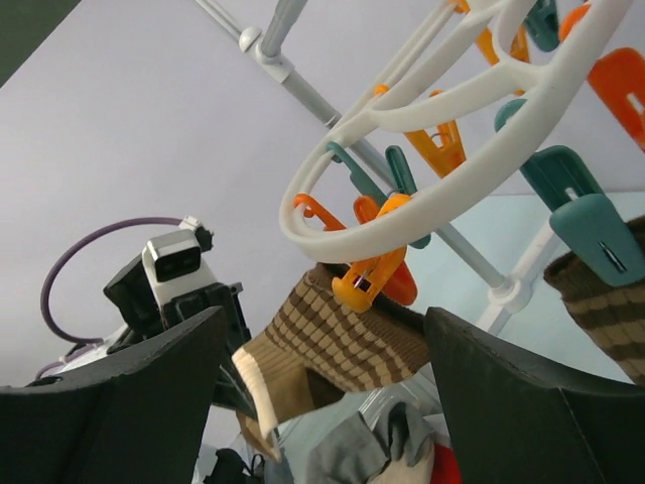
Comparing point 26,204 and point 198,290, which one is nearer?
point 198,290

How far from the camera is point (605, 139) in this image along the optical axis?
50.7 cm

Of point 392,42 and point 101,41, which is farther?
point 101,41

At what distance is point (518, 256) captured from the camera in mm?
640

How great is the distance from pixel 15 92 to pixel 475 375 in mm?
1067

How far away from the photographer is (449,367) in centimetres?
11.7

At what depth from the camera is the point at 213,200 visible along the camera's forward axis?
0.97 m

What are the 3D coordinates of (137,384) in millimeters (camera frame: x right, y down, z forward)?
(-39, 29, 80)

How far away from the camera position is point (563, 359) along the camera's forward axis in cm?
46.9

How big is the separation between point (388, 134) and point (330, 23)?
29.1 cm

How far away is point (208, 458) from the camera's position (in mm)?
721

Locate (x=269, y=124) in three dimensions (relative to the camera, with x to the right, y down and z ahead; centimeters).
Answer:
(-14.4, -30.3, 98.9)

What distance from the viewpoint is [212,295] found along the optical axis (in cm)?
36.3

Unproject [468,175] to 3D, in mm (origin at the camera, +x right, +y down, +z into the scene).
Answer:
(37, -18, 102)

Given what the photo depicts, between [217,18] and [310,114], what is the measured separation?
0.996 ft

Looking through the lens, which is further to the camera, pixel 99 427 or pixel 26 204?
pixel 26 204

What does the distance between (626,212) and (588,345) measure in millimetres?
206

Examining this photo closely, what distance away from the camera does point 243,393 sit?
0.32 m

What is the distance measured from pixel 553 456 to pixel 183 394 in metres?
0.08

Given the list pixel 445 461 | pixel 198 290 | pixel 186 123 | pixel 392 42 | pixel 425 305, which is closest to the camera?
pixel 198 290

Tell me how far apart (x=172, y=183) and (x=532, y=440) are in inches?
38.41

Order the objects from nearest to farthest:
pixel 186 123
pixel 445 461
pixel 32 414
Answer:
pixel 32 414
pixel 445 461
pixel 186 123

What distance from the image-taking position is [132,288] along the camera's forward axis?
41.2 centimetres
